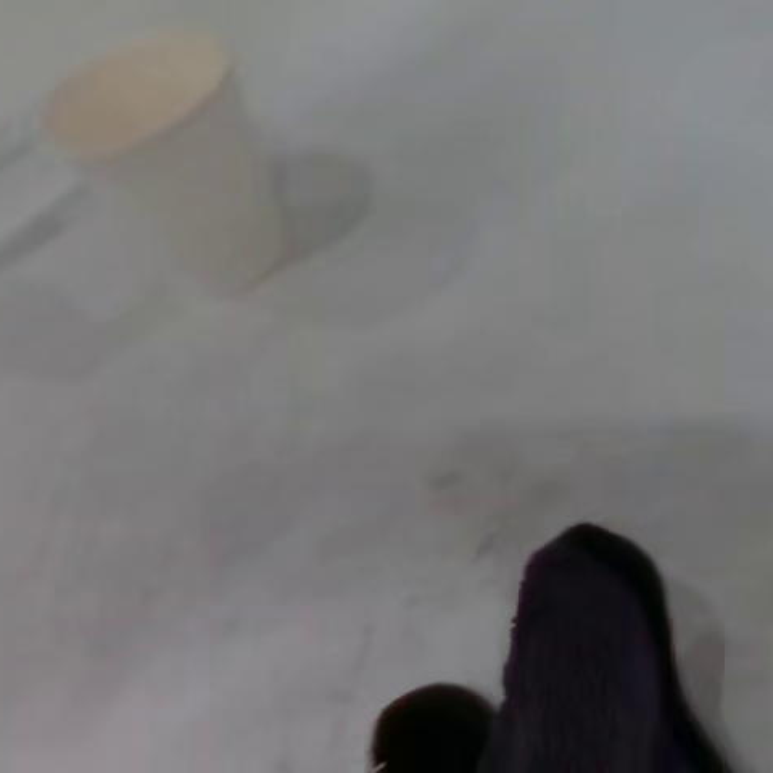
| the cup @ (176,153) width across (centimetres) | 5.5 |
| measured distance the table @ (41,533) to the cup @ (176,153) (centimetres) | 13.9 |
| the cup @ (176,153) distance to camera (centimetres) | 32.2 |
